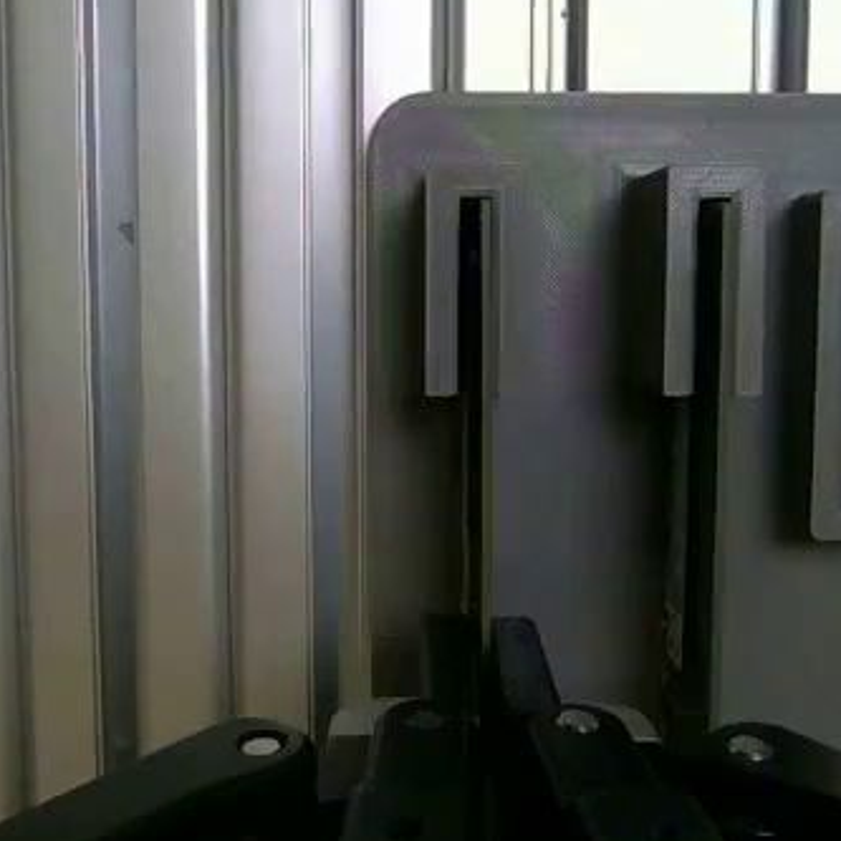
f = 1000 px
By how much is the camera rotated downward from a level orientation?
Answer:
About 83°
